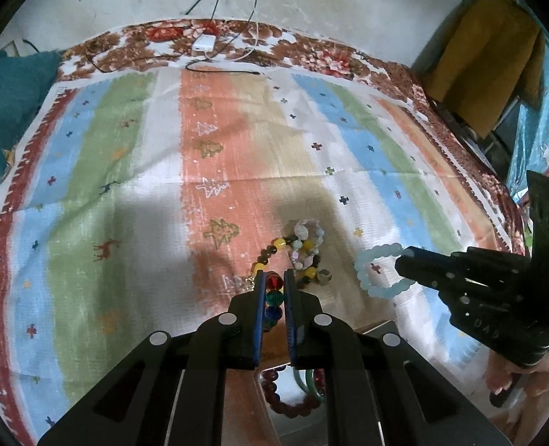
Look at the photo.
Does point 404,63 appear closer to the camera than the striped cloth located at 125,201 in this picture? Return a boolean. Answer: false
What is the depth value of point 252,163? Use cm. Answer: 32.2
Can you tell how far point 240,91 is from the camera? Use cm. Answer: 42.6
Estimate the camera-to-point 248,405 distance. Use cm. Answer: 16.0
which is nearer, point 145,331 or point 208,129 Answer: point 145,331
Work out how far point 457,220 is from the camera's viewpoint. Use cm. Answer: 42.9
